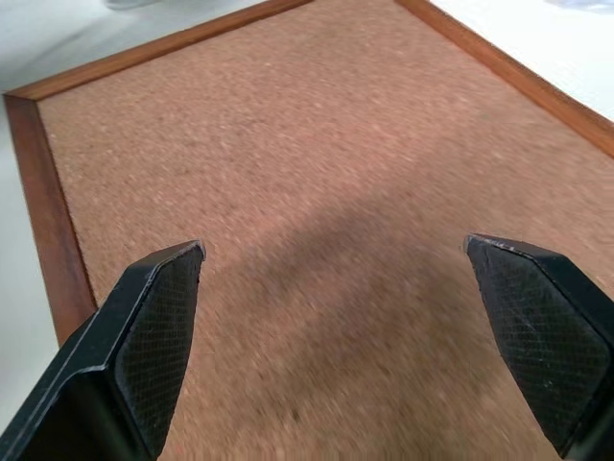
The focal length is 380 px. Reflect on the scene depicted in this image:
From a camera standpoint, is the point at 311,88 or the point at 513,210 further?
the point at 311,88

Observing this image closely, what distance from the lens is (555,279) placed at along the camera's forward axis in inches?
2.72

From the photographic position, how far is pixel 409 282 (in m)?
0.17

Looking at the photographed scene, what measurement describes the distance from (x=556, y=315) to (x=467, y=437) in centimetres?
9.4

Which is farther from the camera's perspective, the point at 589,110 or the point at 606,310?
the point at 589,110

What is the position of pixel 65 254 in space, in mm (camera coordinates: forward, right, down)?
(185, -117, 12)

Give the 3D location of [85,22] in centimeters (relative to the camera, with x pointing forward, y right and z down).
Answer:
(31.9, -18.5, -17.7)

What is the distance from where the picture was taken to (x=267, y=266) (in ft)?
0.58

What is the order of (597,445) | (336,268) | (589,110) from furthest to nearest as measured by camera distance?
(589,110) > (336,268) > (597,445)

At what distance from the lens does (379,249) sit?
17.9 cm

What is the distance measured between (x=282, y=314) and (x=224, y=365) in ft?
0.10

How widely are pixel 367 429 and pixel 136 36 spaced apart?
1.063ft

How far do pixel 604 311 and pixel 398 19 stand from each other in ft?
0.91

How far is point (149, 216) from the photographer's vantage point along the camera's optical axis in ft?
0.64

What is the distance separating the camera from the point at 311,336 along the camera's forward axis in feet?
0.52

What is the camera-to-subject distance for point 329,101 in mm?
235

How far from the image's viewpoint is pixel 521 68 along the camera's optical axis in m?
0.24

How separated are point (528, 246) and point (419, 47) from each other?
221 mm

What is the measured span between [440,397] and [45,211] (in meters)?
0.21

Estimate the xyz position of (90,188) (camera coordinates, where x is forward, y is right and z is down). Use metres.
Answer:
(0.207, -0.117, -0.023)

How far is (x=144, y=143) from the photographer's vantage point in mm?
223

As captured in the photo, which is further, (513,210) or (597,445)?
(513,210)

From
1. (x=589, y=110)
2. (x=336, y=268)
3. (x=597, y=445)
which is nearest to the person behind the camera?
(x=597, y=445)
